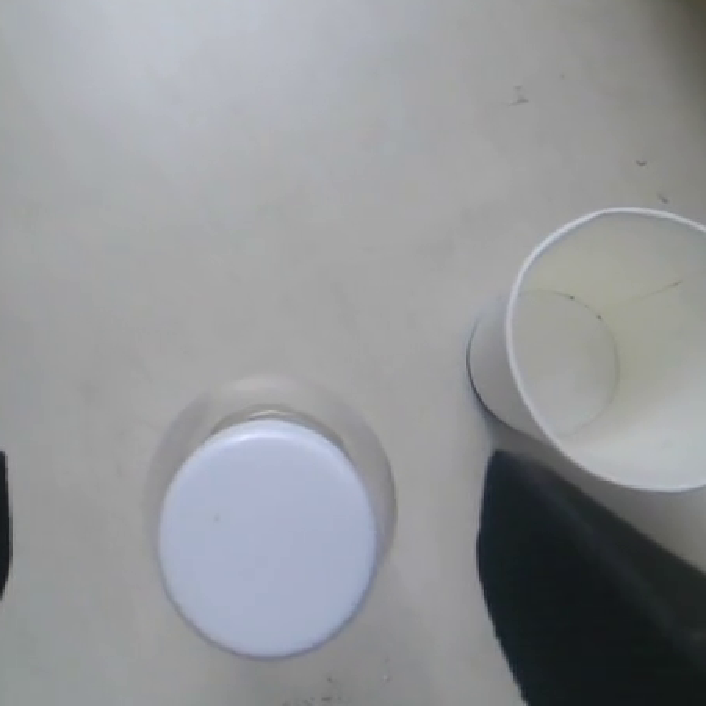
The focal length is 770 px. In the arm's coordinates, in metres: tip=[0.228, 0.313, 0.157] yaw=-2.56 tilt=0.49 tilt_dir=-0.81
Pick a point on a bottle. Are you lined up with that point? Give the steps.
Bottle: pixel (262, 539)
Where the gripper would land: (256, 490)
Gap right in the picture ~ 0.001 m
Gap up in the picture ~ -0.008 m
Picture right, in the arm's axes = (cos(yaw), sin(yaw)) = (cos(-2.56), sin(-2.56)) = (-0.836, -0.549)
Picture up, in the arm's axes = (-sin(yaw), cos(yaw)) = (0.549, -0.836)
Move = gap right * picture right + gap up * picture up = 0.001 * (-0.836, -0.549) + (-0.008) * (0.549, -0.836) = (-0.005, 0.006) m
Target = tip + move = (0.228, 0.313) + (-0.005, 0.006) = (0.223, 0.319) m
Distance to move = sqrt((-0.005)**2 + 0.006**2) = 0.008 m
Lined up (within 0.02 m)? 0.008 < 0.02, so yes
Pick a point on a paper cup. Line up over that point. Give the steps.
Paper cup: pixel (614, 354)
Where the gripper would land: (256, 490)
Gap right in the picture ~ 0.121 m
Gap up in the picture ~ 0.034 m
Picture right, in the arm's axes = (cos(yaw), sin(yaw)) = (cos(-2.56), sin(-2.56)) = (-0.836, -0.549)
Picture up, in the arm's axes = (-sin(yaw), cos(yaw)) = (0.549, -0.836)
Move = gap right * picture right + gap up * picture up = 0.121 * (-0.836, -0.549) + 0.034 * (0.549, -0.836) = (-0.082, -0.095) m
Target = tip + move = (0.228, 0.313) + (-0.082, -0.095) = (0.146, 0.218) m
Distance to move = sqrt((-0.082)**2 + (-0.095)**2) = 0.125 m
Already lined up (within 0.02 m)? 0.125 >= 0.02, so no
